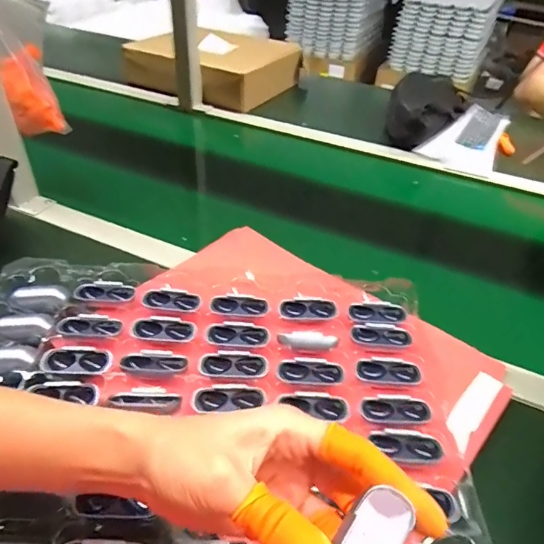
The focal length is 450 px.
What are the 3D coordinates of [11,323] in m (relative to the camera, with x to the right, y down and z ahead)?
(-0.250, 0.050, 0.432)

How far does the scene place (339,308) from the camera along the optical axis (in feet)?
1.506

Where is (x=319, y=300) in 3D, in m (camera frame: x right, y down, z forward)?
(0.049, 0.030, 0.466)

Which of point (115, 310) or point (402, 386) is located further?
point (115, 310)

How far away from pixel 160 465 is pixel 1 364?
0.265 meters

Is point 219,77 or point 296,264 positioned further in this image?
point 219,77

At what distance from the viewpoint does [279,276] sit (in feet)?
1.609

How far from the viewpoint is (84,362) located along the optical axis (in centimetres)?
39.9

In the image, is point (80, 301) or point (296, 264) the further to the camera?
point (296, 264)

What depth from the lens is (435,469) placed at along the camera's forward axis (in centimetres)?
34.1

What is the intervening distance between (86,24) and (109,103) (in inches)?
46.10

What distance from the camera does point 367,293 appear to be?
483mm

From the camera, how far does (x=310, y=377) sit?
1.317 ft

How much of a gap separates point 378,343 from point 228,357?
14.4 centimetres

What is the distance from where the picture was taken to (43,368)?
0.394m

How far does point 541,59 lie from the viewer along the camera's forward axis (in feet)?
3.316

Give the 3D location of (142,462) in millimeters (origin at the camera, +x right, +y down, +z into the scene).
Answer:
(-63, 92, 218)

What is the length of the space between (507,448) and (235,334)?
285 mm

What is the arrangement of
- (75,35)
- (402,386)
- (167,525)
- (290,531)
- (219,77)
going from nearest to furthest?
(290,531), (167,525), (402,386), (219,77), (75,35)

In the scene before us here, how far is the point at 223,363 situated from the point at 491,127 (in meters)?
0.830

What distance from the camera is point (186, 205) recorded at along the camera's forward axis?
2.643 feet

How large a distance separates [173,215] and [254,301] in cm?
39.7

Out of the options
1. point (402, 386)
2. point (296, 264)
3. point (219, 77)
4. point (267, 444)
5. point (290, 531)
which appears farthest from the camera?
point (219, 77)
